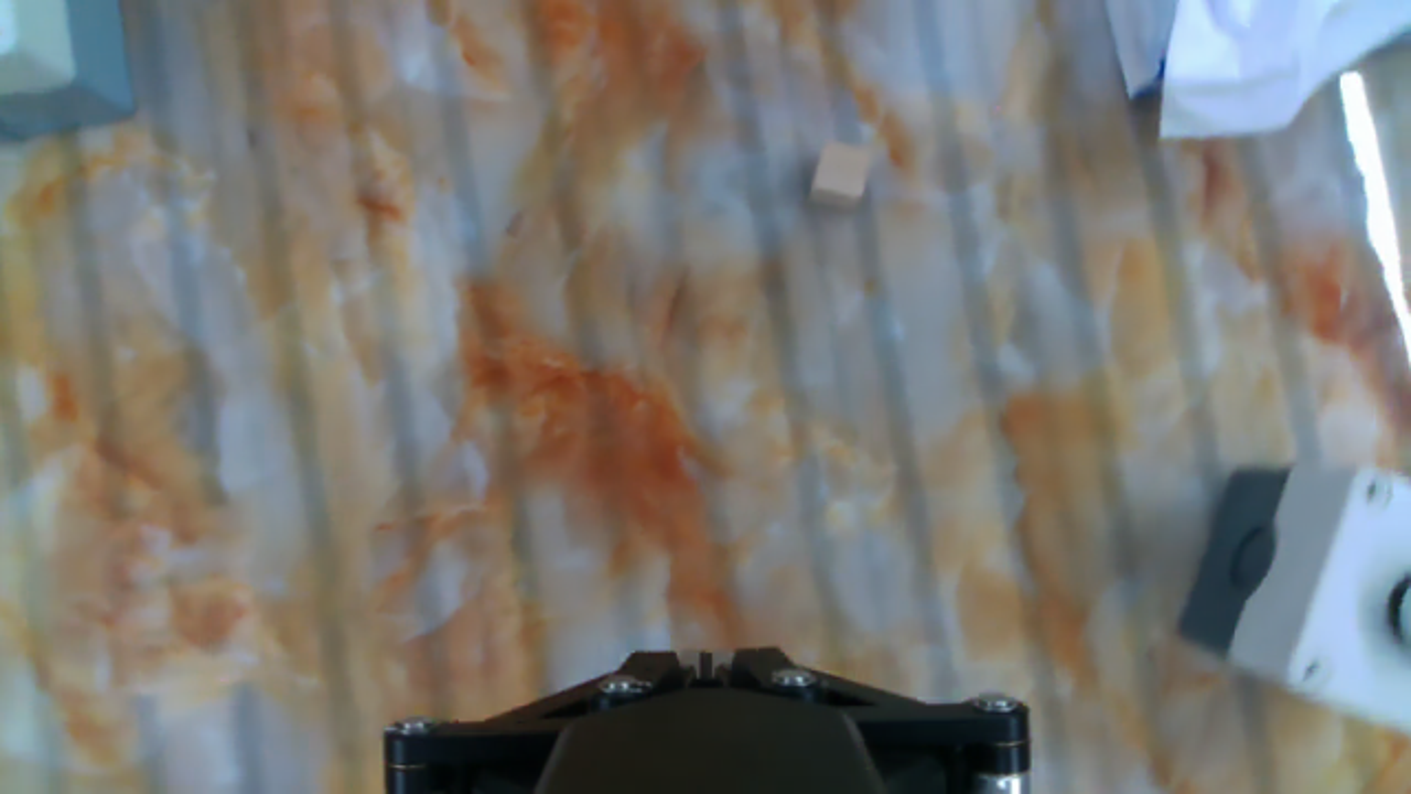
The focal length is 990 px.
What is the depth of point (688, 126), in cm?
41.4
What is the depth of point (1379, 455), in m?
0.404
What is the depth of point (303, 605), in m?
0.407
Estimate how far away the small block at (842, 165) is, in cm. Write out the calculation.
Actual span: about 2.5 cm
Edge pixels: (835, 206), (846, 143)
Apparent span = sqrt((846 - 835)^2 + (206 - 143)^2) = 64 px
Depth = focal length * actual span / apparent span = 990 * 2.5 / 64 = 38.7 cm
